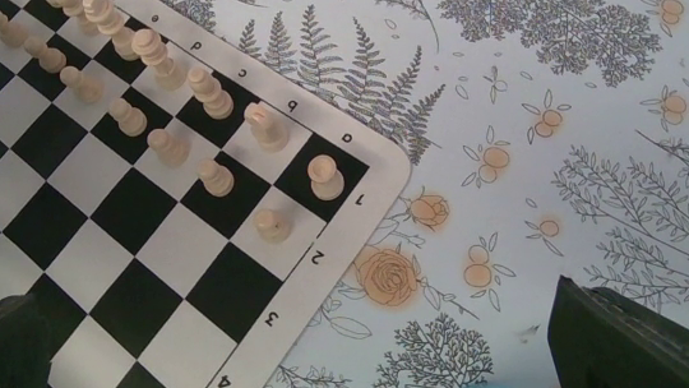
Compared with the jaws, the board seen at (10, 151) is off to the left.
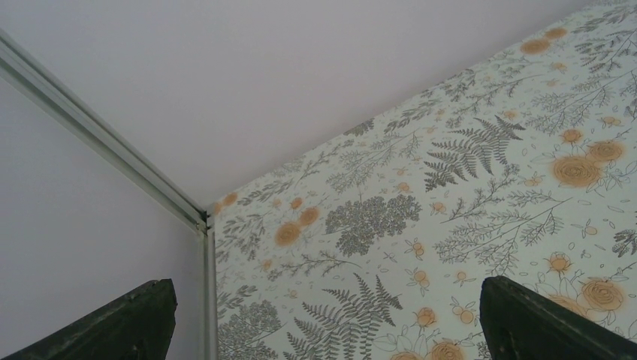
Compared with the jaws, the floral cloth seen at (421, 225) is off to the right.
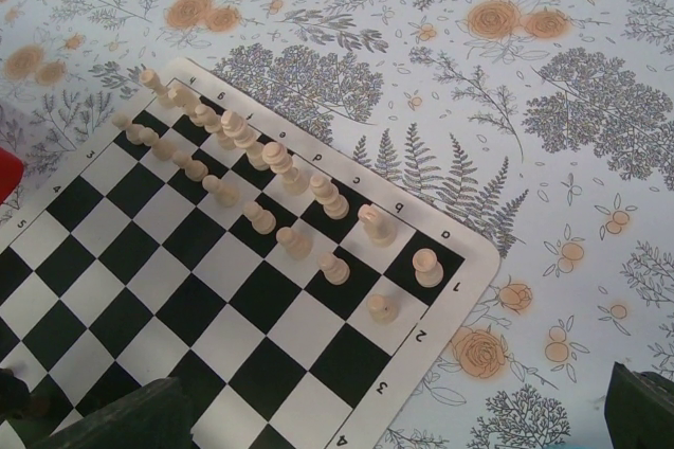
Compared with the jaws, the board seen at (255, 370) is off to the left.
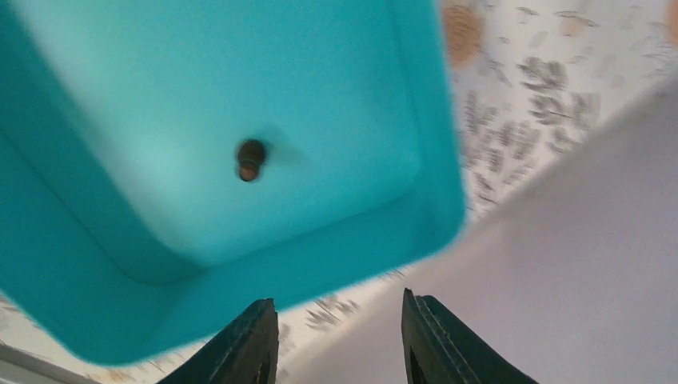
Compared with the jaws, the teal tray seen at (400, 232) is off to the right.
